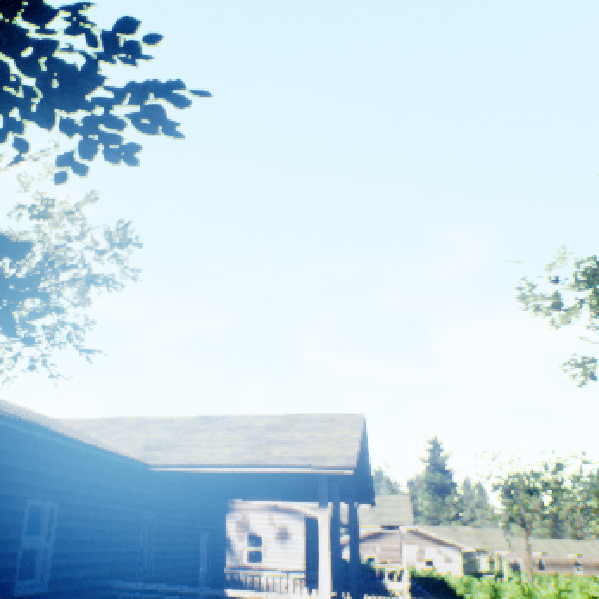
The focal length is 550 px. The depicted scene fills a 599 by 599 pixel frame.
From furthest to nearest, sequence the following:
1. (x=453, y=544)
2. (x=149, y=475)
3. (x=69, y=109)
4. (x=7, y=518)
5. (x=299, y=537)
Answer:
(x=453, y=544) → (x=299, y=537) → (x=149, y=475) → (x=7, y=518) → (x=69, y=109)

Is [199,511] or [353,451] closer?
[353,451]

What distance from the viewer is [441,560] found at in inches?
1971

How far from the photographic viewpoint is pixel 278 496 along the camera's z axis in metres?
18.9

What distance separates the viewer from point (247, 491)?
17308 mm

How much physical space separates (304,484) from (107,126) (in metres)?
13.7

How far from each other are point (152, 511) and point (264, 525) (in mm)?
15642

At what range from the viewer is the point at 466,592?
46.8 m

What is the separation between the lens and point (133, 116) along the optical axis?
230cm

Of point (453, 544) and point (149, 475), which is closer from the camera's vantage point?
point (149, 475)

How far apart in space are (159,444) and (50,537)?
3955mm

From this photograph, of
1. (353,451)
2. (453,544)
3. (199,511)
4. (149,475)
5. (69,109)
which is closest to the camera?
(69,109)

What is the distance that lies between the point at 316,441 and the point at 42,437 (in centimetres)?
695

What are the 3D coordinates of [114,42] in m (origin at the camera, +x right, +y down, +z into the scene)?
(-0.85, -1.15, 2.47)

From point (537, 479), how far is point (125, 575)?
233ft

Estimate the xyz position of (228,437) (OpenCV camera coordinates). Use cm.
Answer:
(-190, 360, 1387)

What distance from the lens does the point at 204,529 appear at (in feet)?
60.1

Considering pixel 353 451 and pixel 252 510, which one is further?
pixel 252 510

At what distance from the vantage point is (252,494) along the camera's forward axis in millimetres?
18554

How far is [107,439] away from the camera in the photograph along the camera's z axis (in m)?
14.2

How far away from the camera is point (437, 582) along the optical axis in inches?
1849

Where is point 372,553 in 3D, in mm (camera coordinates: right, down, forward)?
(6204, 23406, 50927)

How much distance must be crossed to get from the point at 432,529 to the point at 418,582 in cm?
1760
